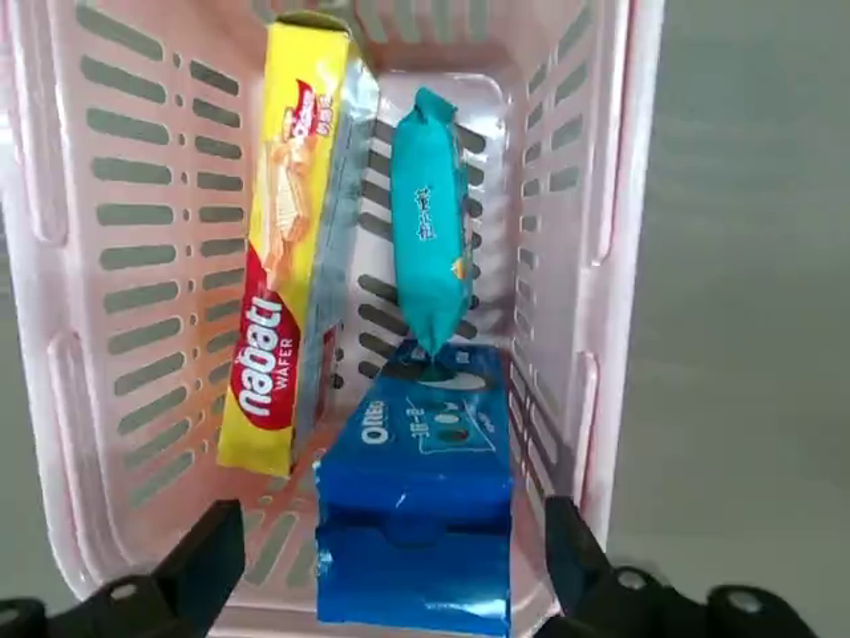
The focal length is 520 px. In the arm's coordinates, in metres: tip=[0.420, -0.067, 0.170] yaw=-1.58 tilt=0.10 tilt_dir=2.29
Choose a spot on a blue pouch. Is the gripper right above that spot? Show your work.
Blue pouch: at (419, 511)
Where the gripper would land: (398, 501)
Gap right in the picture ~ 0.006 m
Gap up in the picture ~ -0.001 m
Picture right, in the arm's axes = (cos(yaw), sin(yaw)) = (cos(-1.58), sin(-1.58)) = (-0.009, -1.000)
Picture up, in the arm's axes = (-sin(yaw), cos(yaw)) = (1.000, -0.009)
Move = gap right * picture right + gap up * picture up = 0.006 * (-0.009, -1.000) + (-0.001) * (1.000, -0.009) = (-0.001, -0.006) m
Goal = tip + move = (0.420, -0.067) + (-0.001, -0.006) = (0.419, -0.073) m
Length of the move = sqrt((-0.001)**2 + (-0.006)**2) = 0.006 m
Lined up (within 0.02 m)? 0.006 < 0.02, so yes
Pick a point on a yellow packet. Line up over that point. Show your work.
Yellow packet: at (286, 254)
Where the gripper would land: (398, 501)
Gap right in the picture ~ -0.055 m
Gap up in the picture ~ 0.071 m
Picture right, in the arm's axes = (cos(yaw), sin(yaw)) = (cos(-1.58), sin(-1.58)) = (-0.009, -1.000)
Picture up, in the arm's axes = (-sin(yaw), cos(yaw)) = (1.000, -0.009)
Move = gap right * picture right + gap up * picture up = -0.055 * (-0.009, -1.000) + 0.071 * (1.000, -0.009) = (0.071, 0.054) m
Goal = tip + move = (0.420, -0.067) + (0.071, 0.054) = (0.491, -0.013) m
Length of the move = sqrt(0.071**2 + 0.054**2) = 0.089 m
Lined up to begin with (within 0.02 m)? 0.089 >= 0.02, so no
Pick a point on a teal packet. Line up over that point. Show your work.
Teal packet: at (432, 219)
Where the gripper would land: (398, 501)
Gap right in the picture ~ 0.002 m
Gap up in the picture ~ 0.085 m
Picture right, in the arm's axes = (cos(yaw), sin(yaw)) = (cos(-1.58), sin(-1.58)) = (-0.009, -1.000)
Picture up, in the arm's axes = (-sin(yaw), cos(yaw)) = (1.000, -0.009)
Move = gap right * picture right + gap up * picture up = 0.002 * (-0.009, -1.000) + 0.085 * (1.000, -0.009) = (0.085, -0.003) m
Goal = tip + move = (0.420, -0.067) + (0.085, -0.003) = (0.505, -0.070) m
Length of the move = sqrt(0.085**2 + (-0.003)**2) = 0.085 m
Lined up to begin with (within 0.02 m)? 0.085 >= 0.02, so no
